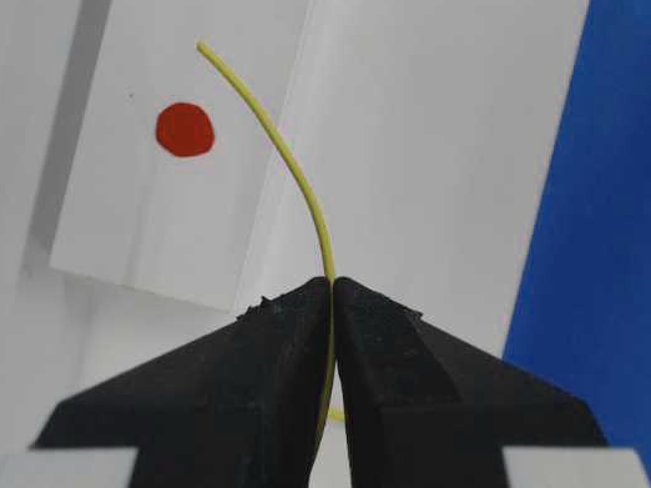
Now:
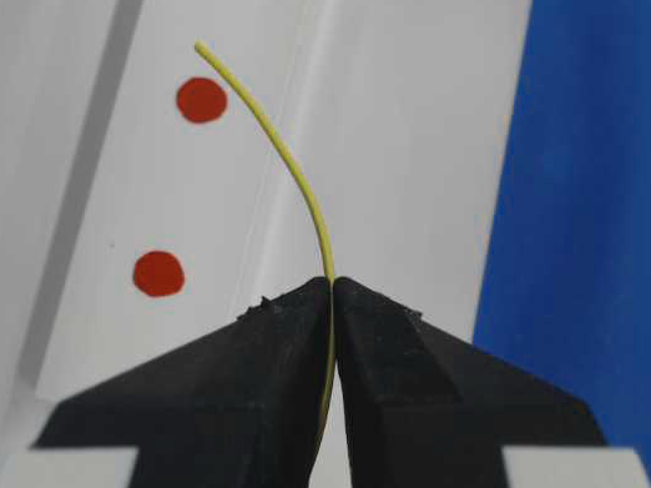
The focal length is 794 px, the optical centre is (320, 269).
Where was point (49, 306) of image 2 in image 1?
[61, 162]
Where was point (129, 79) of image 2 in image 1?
out of view
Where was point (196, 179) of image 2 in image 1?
[227, 18]
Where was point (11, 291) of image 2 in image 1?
[19, 144]
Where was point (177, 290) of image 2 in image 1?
[205, 149]
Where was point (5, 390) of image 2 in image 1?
[17, 254]
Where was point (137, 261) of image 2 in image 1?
[160, 115]
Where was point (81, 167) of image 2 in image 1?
[93, 1]
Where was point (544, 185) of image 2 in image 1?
[628, 35]
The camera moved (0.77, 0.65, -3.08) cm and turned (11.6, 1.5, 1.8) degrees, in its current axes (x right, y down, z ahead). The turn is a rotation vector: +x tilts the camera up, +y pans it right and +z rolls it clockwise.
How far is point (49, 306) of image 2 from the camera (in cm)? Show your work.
In image 1: (61, 162)
Lens distortion: small
With the camera's turn undone = (61, 162) rotated by (-11.6, -1.5, -1.8) degrees = (39, 332)
Parallax in y = 332 - 306 = 26 px
Pixels from centre = 332 - 269 = 63 px
Depth = (focal length · move down - pixels from centre · move ahead) / parallax = (794 · 0.65 - 63 · (-3.08)) / 26 = (516.1 - (-194.04)) / 26 = 710.14 / 26 = 27.3 cm
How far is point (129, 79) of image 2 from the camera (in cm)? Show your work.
In image 1: out of view, so can't triangulate
Depth ≈ 26.7 cm
